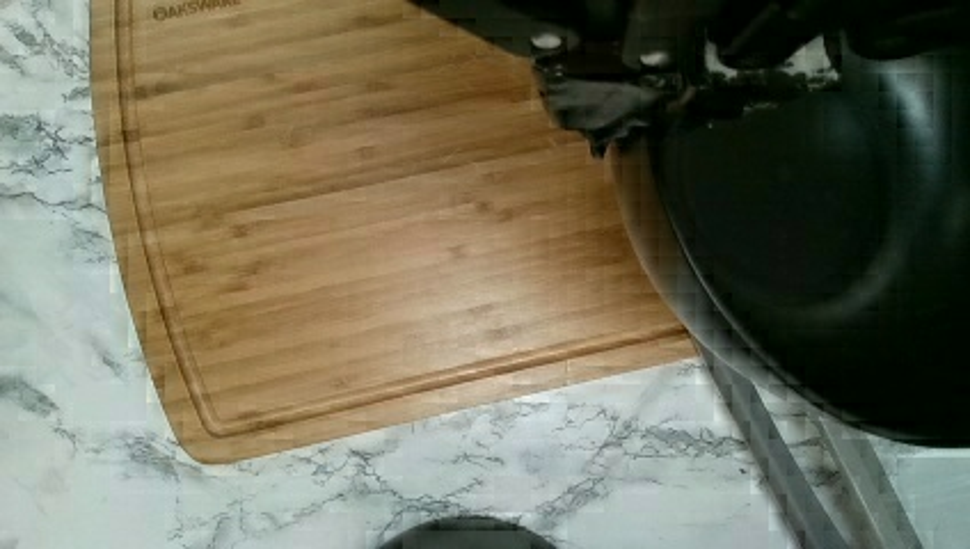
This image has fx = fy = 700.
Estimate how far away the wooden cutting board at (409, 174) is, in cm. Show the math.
Real size: about 26.1 cm
Endpoints: (117, 241), (573, 138)
Size in pixels = sqrt((573 - 117)^2 + (241 - 138)^2) = 467 px
Distance from the camera = focal length * real size / size in pixels = 700 * 26.1 / 467 = 39.1 cm
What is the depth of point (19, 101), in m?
0.413
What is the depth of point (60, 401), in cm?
40.7
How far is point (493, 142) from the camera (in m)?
0.405
